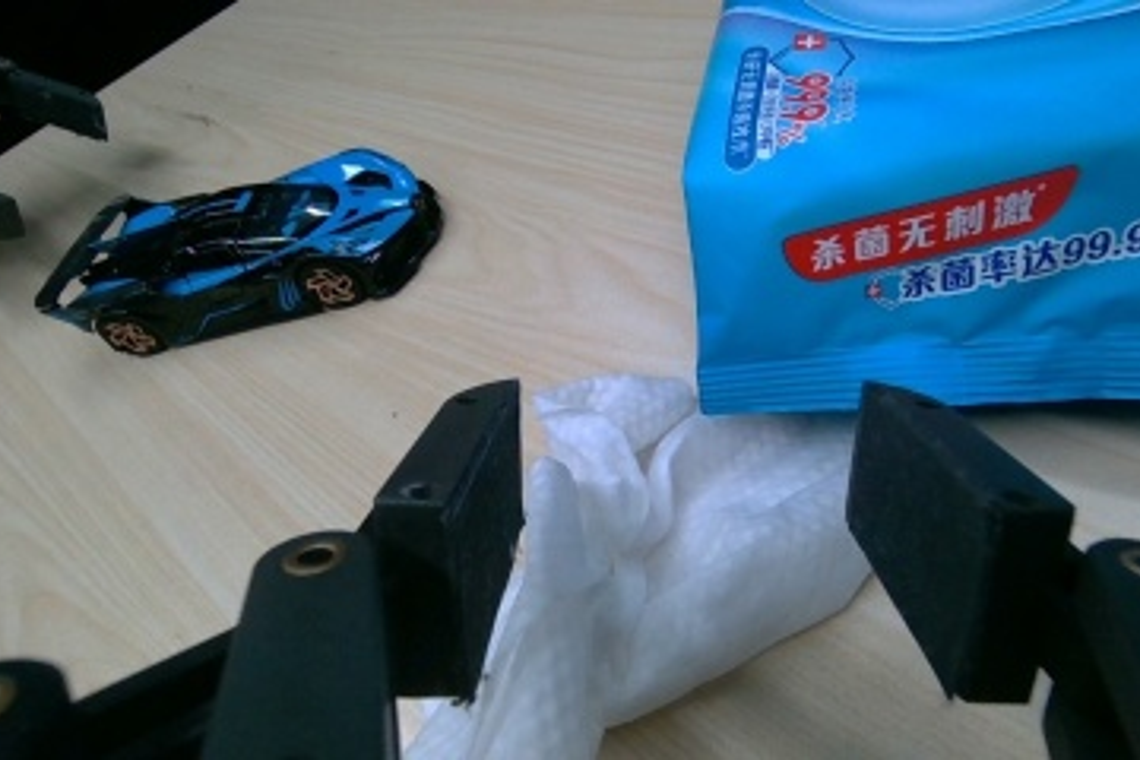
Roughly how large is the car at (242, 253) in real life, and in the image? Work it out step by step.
Real size ≈ 15.9 cm
Edges: (40, 295), (440, 212)
Apparent size = √((440 − 40)² + (295 − 212)²) = 409 px
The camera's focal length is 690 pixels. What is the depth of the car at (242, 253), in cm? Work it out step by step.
Distance = focal length × real size / apparent size = 690 × 15.9 / 409 = 26.8 cm
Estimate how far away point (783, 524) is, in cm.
13.5
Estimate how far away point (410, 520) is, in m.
0.07
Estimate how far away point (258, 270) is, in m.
0.24
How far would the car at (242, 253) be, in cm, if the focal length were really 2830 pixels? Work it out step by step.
Distance = focal length × real size / apparent size = 2830 × 15.9 / 409 = 110.0 cm
